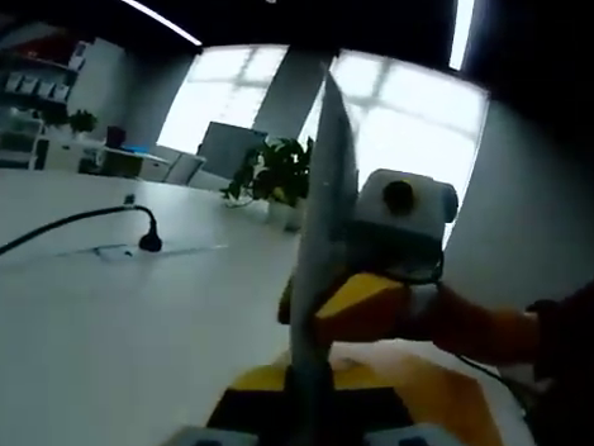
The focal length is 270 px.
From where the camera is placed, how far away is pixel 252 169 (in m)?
0.97

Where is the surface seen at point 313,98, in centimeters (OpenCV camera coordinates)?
(18.7, -144.6, 283.7)

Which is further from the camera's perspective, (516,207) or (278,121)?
(278,121)

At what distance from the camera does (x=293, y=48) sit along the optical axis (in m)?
2.98

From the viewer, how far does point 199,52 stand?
368.4 centimetres

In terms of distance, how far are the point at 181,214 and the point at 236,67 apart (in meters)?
3.52

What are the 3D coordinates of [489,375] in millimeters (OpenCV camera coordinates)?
(329, 246, 305)

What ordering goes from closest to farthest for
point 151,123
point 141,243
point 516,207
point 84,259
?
point 84,259, point 141,243, point 516,207, point 151,123

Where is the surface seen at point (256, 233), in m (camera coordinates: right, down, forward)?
(-0.111, 0.029, 0.726)

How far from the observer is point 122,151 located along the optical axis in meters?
2.38

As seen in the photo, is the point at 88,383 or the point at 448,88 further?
the point at 448,88

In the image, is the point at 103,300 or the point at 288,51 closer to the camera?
the point at 103,300

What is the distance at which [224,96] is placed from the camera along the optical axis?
130.67 inches

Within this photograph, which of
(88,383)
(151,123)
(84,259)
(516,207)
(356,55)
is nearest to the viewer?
(88,383)

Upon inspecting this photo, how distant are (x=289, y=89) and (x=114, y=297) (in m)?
3.24

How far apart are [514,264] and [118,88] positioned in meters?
5.93

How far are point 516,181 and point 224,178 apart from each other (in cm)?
313.4

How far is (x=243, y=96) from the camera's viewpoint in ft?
10.50

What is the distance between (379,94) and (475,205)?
5.048 feet

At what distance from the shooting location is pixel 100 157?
2440 mm

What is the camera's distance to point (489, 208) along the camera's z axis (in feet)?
6.83

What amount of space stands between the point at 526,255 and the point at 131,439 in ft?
9.65

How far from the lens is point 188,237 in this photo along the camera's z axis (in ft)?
1.53
